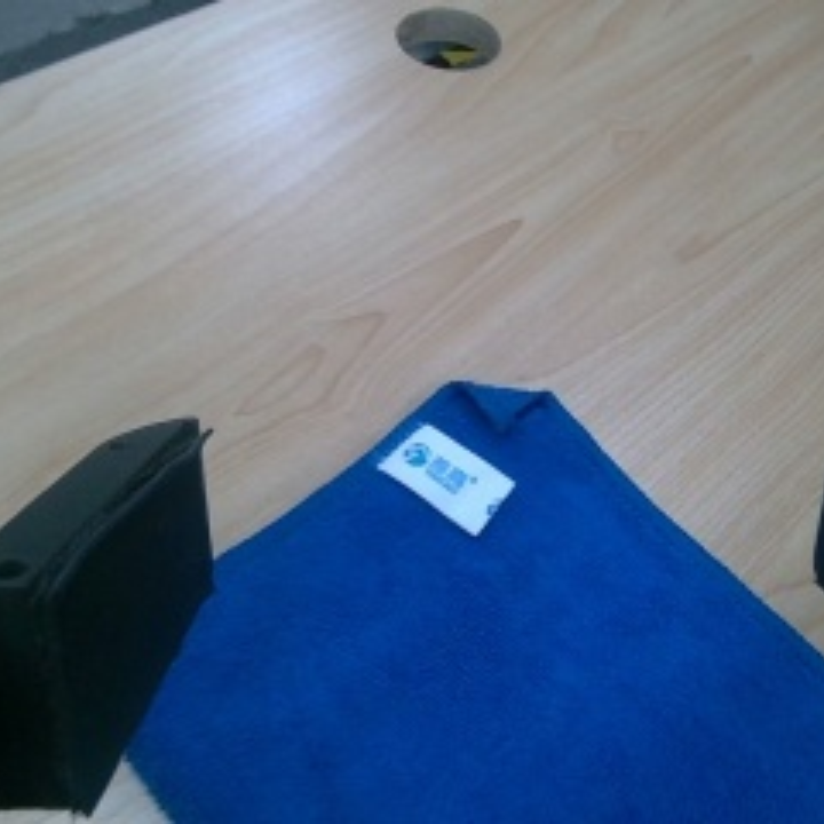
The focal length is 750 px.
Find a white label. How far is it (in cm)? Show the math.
Position in the image: (434, 468)
Opposite edges: (403, 443), (495, 510)
Apparent size = sqrt((495 - 403)^2 + (510 - 443)^2) = 114 px
Real size: about 3.3 cm
Depth = focal length * real size / apparent size = 750 * 3.3 / 114 = 21.7 cm
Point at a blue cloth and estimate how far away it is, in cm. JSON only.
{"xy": [537, 671], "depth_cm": 19.6}
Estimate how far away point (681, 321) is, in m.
0.27
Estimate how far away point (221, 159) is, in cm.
29.2
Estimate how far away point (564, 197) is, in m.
0.30
